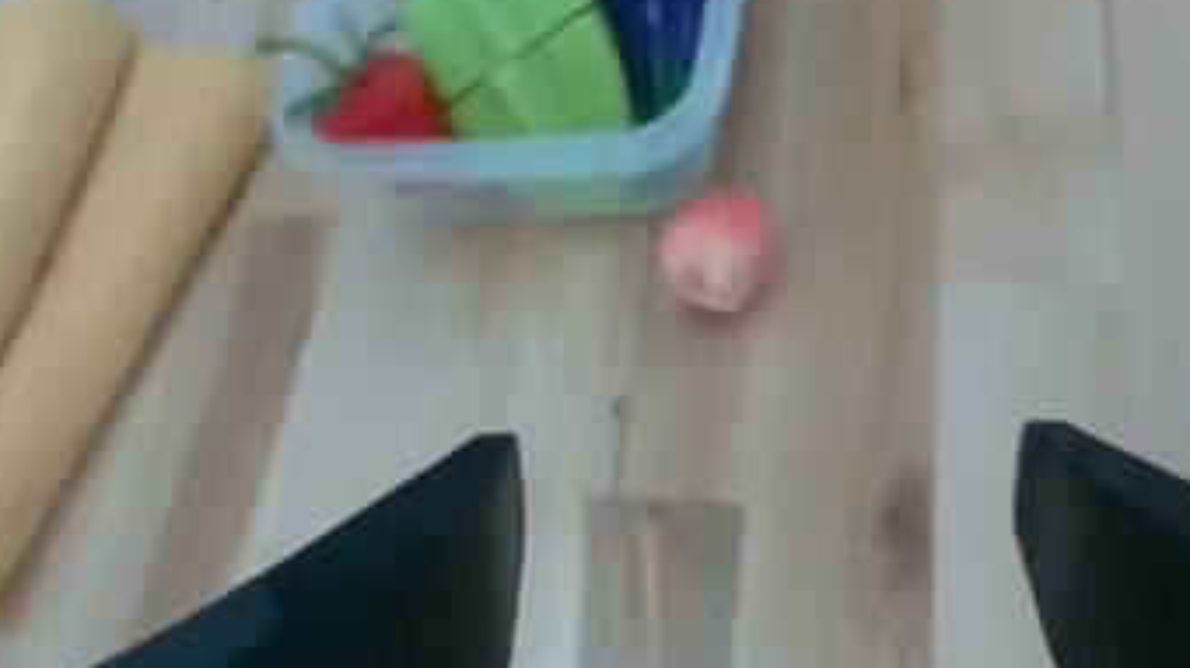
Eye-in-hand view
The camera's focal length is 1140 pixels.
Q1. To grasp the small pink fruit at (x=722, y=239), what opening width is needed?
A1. around 2.9 centimeters

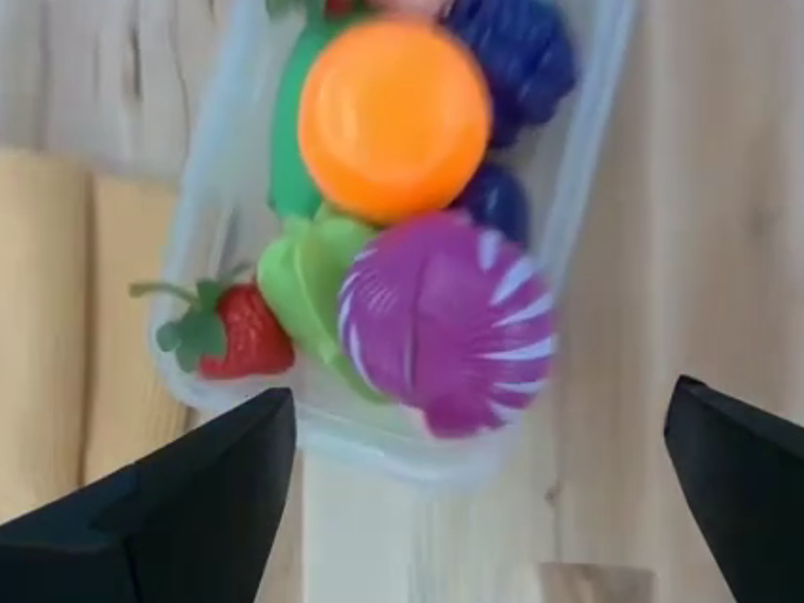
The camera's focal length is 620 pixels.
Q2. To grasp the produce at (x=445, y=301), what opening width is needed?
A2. around 5.2 centimeters

